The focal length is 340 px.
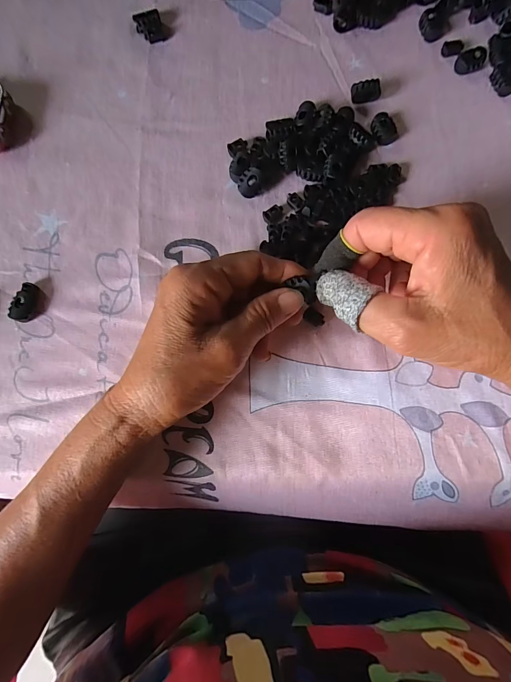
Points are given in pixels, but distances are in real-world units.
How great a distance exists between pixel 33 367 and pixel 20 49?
0.268 m

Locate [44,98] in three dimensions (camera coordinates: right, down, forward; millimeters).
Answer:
(-171, -197, 278)

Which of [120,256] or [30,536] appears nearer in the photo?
[30,536]

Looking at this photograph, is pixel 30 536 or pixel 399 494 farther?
pixel 399 494

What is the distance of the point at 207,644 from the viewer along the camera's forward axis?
19.0 cm

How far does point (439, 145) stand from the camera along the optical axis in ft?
0.877

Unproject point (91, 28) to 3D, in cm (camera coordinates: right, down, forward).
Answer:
(-13.8, -26.3, 28.8)

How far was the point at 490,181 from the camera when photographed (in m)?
0.261

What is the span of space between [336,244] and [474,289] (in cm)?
7.6

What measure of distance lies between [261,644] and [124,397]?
0.151 metres

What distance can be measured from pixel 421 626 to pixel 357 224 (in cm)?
23.1

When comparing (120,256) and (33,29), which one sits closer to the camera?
(120,256)

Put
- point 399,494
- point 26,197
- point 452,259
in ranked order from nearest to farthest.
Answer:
1. point 452,259
2. point 399,494
3. point 26,197

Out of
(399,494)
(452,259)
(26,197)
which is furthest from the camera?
(26,197)

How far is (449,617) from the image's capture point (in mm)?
207

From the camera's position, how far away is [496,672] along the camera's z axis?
0.553 feet

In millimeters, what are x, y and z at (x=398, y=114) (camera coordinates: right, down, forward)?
(113, -178, 269)

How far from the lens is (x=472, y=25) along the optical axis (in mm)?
282

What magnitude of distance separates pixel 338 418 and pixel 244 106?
254 mm

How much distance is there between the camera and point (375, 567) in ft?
0.804

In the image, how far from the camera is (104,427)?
17.8cm

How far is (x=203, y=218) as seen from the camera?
0.861 feet

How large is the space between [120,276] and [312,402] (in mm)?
168
